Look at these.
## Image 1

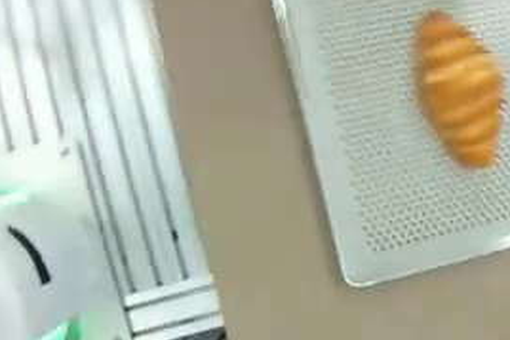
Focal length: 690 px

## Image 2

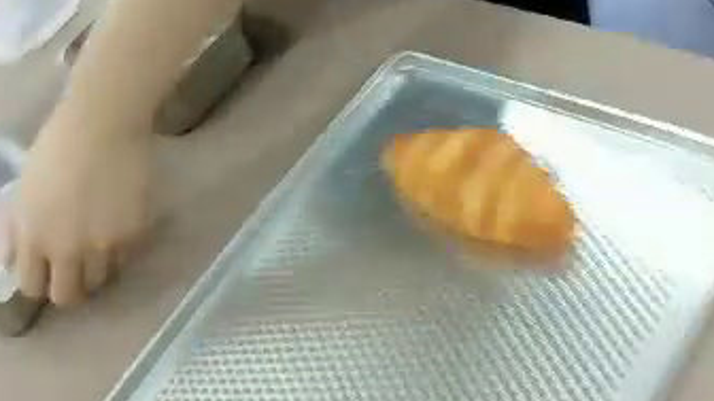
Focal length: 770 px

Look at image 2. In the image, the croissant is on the right.
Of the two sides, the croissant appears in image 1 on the right.
